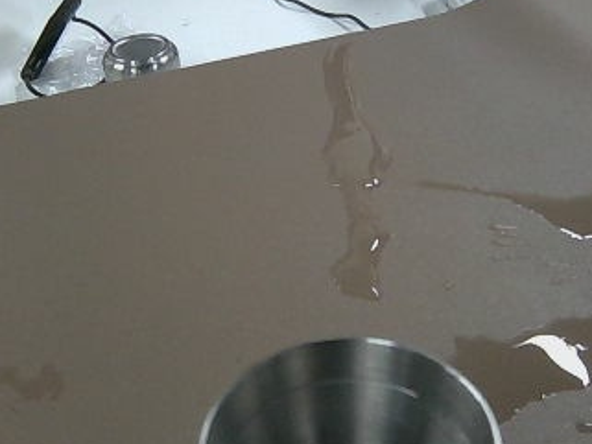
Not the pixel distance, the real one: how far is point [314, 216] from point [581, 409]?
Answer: Somewhere around 14.1 cm.
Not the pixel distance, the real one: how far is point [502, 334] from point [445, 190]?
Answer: Somewhere around 9.0 cm.
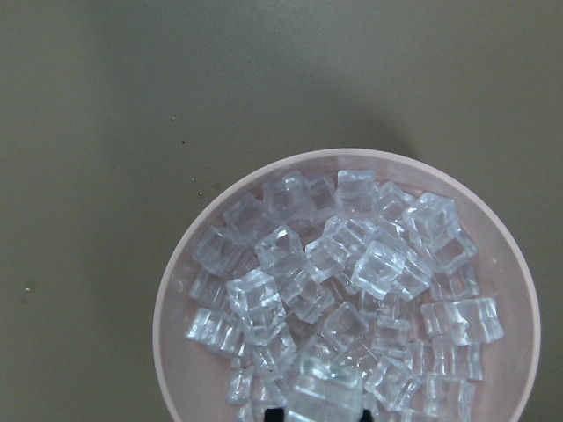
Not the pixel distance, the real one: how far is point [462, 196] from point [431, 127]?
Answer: Somewhere around 10.2 cm.
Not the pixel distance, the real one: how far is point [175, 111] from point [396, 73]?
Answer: Somewhere around 16.1 cm.
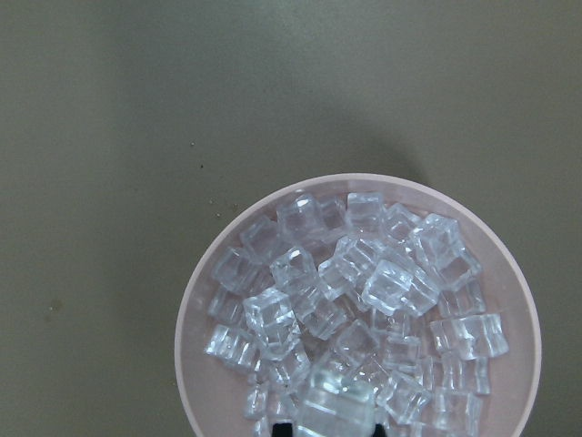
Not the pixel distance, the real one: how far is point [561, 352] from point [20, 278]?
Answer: Somewhere around 42.8 cm.
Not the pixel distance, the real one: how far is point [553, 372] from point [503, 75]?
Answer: Somewhere around 23.0 cm.
